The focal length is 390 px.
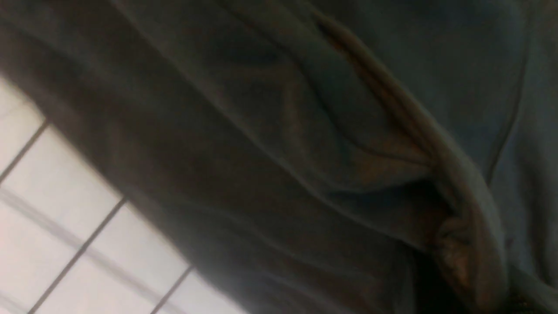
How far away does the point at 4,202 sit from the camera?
0.178 metres

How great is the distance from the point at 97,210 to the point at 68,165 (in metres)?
0.025

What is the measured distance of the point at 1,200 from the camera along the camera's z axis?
0.584 feet

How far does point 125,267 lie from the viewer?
0.196m

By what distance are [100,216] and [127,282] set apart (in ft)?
0.119

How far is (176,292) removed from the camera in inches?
8.02

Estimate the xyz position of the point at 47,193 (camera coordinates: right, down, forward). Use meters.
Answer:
(-0.110, 0.013, 0.182)

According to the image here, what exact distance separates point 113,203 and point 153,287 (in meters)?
0.048

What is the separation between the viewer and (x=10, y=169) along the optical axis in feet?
0.580

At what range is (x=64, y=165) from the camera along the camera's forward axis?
7.16 inches

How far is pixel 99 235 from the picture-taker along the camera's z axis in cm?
19.1

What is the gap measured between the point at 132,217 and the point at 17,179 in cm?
5.2

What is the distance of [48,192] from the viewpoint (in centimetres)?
18.2

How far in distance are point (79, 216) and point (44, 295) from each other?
4.3 centimetres

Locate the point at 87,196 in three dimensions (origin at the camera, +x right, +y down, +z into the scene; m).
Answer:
(-0.093, 0.015, 0.186)

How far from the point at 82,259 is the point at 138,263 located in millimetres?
25

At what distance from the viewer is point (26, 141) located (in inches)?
6.95

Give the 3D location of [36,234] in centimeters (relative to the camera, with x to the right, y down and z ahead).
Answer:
(-11.6, 3.3, 18.4)
